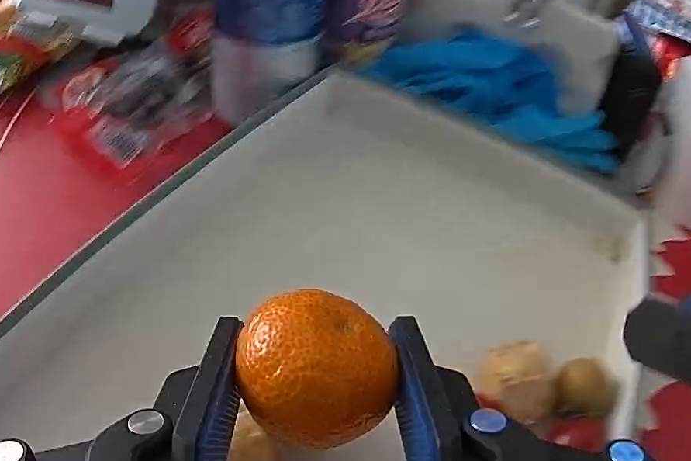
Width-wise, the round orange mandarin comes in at 3.4 cm.
